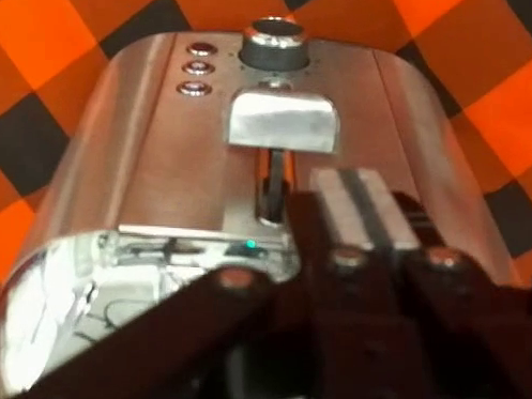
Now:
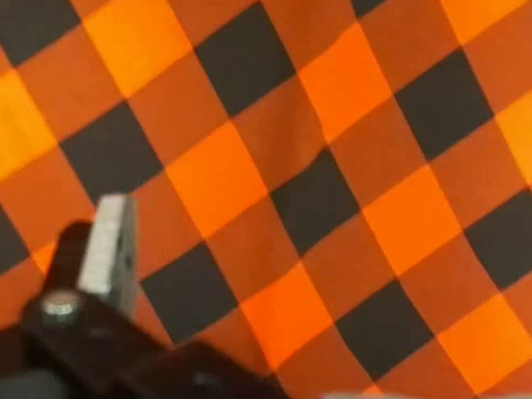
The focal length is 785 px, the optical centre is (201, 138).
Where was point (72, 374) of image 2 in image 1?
on the gripper
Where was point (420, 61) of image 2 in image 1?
out of view
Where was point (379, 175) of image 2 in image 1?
out of view
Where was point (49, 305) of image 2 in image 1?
on the gripper
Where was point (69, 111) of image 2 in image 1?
out of view
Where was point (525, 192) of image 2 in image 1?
out of view
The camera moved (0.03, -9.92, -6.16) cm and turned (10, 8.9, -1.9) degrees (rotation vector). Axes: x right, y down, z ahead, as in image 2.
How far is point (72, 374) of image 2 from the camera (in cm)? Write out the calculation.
In image 1: it moves with the camera, so can't triangulate
Depth by eye ≈ 10.3 cm
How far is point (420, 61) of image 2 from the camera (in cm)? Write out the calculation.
In image 1: out of view, so can't triangulate
Depth by eye ≈ 38.2 cm
